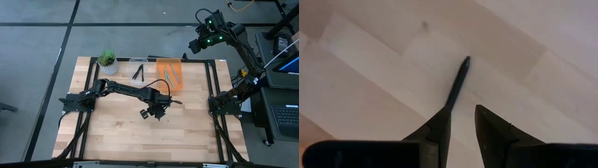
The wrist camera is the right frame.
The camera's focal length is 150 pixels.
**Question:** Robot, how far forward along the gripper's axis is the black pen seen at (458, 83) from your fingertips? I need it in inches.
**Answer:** Around 2.8in

